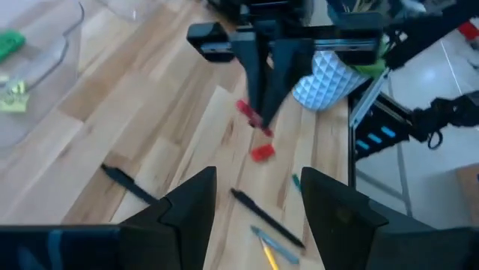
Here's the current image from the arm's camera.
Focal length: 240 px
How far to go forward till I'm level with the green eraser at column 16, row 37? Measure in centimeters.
approx. 23.6 centimeters

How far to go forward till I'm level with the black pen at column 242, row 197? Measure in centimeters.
approx. 21.3 centimeters

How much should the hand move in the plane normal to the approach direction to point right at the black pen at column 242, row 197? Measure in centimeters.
left by 1.0 centimeters, then down by 15.3 centimeters

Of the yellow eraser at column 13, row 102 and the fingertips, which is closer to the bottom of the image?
the fingertips

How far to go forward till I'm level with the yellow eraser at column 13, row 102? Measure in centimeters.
approx. 18.4 centimeters

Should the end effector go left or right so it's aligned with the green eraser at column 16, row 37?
left

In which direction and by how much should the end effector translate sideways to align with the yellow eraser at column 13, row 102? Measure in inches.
left by 11.0 inches

